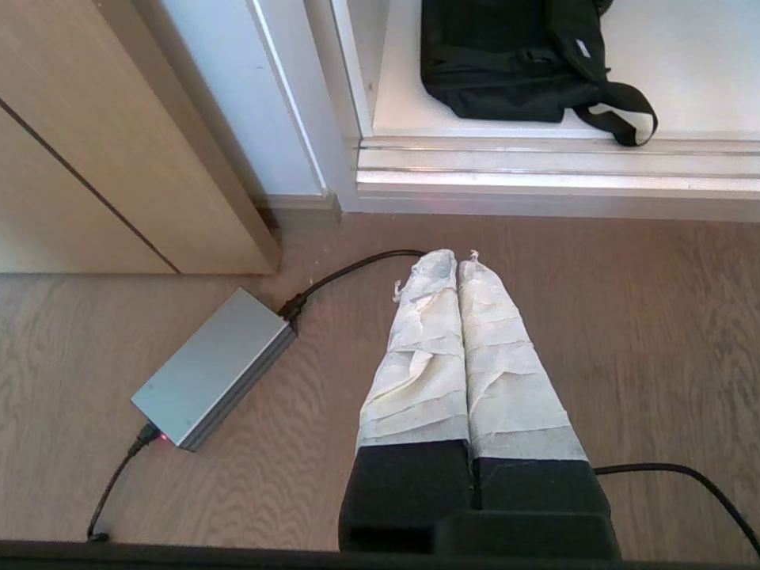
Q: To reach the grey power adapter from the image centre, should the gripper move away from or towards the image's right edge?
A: away from
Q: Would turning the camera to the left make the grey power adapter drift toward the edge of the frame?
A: no
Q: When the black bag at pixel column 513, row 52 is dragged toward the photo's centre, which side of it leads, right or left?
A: left
